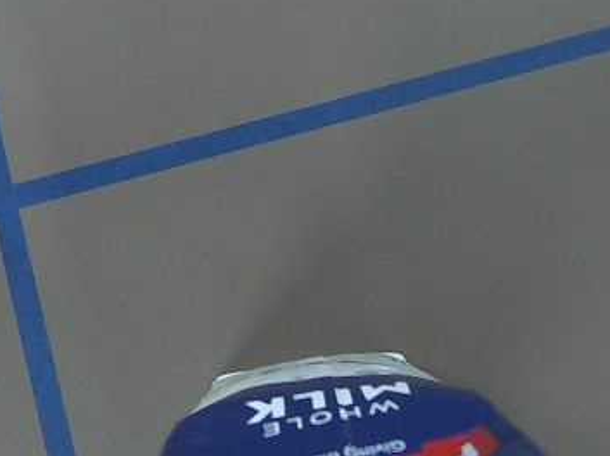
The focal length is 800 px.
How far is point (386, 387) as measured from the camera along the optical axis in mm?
185

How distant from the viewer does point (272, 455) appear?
167 millimetres

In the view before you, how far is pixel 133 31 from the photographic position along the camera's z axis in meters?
0.324

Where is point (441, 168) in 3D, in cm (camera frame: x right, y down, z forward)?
(5.5, -2.4, 32.1)

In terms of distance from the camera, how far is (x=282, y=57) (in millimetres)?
324

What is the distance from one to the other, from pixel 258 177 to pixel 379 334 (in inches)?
3.06

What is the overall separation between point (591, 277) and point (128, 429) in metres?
0.189

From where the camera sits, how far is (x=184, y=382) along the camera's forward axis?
310 millimetres

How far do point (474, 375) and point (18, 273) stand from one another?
18.0 centimetres

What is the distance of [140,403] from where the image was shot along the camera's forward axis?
0.309 metres

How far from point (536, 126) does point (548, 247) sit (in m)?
0.049

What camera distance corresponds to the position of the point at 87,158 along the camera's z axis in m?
0.318

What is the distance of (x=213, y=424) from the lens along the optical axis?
0.599ft

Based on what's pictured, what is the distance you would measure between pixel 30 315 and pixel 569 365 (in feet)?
0.685

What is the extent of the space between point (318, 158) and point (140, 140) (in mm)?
71

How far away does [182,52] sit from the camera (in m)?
0.324

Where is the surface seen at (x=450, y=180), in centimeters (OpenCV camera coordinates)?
(5.8, -1.9, 32.1)

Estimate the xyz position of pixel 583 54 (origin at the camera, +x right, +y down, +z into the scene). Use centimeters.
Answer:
(11.5, -7.2, 32.8)
